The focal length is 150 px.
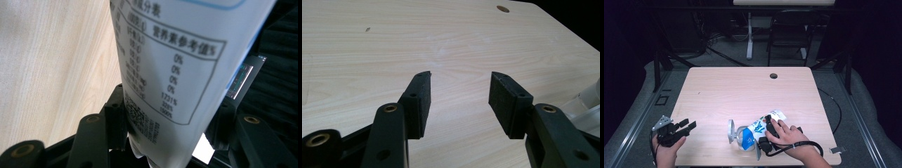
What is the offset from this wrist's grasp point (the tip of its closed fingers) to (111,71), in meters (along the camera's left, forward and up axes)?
(0.078, 0.171, 0.030)

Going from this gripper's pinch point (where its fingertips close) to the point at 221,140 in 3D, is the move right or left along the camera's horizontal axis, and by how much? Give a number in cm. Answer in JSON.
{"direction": "right", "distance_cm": 2.9}

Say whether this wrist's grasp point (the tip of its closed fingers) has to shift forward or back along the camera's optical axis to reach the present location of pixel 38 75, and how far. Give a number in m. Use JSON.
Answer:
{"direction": "forward", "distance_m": 0.050}

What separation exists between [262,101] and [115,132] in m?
2.551

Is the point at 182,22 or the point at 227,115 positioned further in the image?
the point at 227,115

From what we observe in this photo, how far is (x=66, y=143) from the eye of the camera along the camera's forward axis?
6.6 cm

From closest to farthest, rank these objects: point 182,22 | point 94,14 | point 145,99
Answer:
point 182,22
point 145,99
point 94,14

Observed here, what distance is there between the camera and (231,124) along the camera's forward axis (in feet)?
0.251

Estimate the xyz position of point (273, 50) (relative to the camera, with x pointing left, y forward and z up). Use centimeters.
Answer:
(-157.7, 191.3, 42.7)

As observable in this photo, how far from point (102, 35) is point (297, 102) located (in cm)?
247.9

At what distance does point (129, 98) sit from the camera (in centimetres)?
7.2

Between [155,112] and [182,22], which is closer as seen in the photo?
[182,22]

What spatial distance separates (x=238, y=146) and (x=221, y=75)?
43 mm

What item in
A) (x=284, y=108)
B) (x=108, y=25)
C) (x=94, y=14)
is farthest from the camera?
(x=284, y=108)

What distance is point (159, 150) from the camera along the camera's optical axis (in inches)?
2.96

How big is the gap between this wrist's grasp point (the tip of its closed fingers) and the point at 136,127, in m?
0.041

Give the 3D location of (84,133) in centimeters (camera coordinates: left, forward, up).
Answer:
(2.6, 6.1, -2.0)

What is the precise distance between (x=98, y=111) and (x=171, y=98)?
10.80 inches

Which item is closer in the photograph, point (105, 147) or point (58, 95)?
point (105, 147)

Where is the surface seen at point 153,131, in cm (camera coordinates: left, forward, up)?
(-0.2, 7.0, -2.2)

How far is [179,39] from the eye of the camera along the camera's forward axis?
0.043 metres

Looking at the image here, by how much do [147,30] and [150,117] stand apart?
3.7 cm

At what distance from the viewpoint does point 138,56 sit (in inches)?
2.14

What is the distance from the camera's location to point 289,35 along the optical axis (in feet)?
5.876

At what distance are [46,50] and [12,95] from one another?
55mm

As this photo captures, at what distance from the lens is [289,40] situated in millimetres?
1797
